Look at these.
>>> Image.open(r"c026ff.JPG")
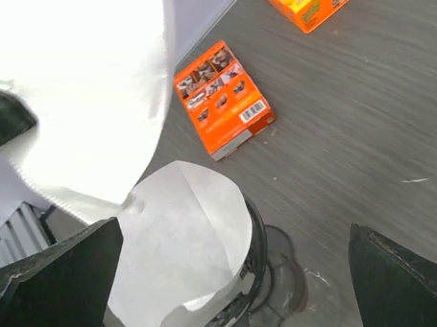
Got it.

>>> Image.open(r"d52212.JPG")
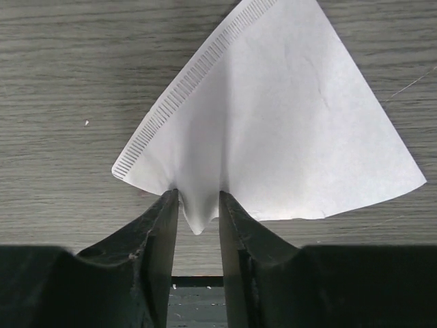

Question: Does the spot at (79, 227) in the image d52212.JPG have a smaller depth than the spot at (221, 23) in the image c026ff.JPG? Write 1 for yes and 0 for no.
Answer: 1

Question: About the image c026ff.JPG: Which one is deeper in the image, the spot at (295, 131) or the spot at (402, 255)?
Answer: spot at (295, 131)

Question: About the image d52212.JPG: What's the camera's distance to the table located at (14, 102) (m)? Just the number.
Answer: 0.121

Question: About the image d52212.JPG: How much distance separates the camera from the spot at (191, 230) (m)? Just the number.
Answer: 0.165

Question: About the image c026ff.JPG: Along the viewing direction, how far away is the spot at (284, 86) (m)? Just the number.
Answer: 0.566

